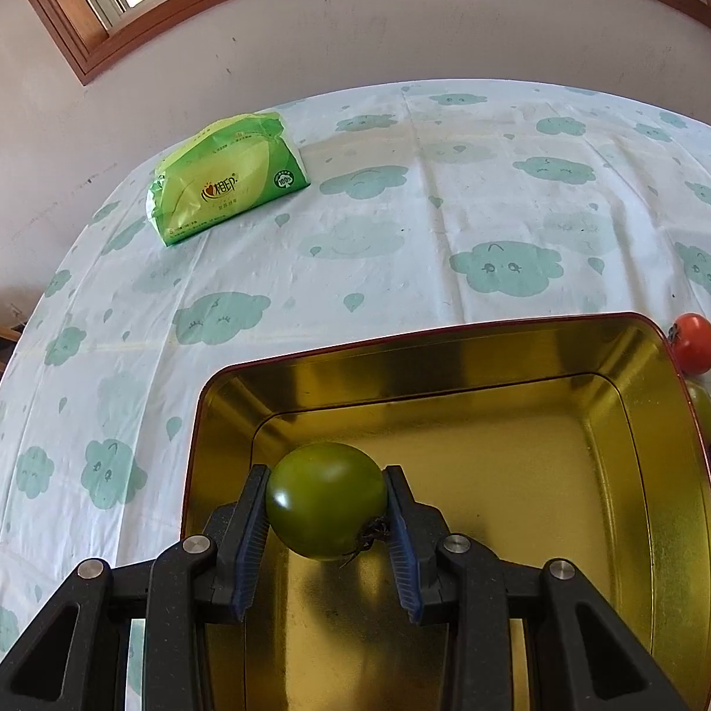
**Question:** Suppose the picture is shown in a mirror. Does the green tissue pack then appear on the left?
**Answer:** no

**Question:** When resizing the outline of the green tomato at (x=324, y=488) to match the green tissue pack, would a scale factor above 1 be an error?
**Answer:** no

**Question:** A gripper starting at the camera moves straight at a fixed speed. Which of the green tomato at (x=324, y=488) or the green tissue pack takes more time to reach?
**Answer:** the green tissue pack

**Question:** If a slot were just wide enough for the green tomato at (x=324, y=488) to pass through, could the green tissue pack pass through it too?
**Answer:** no

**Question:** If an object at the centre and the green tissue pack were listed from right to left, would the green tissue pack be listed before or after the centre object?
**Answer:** after

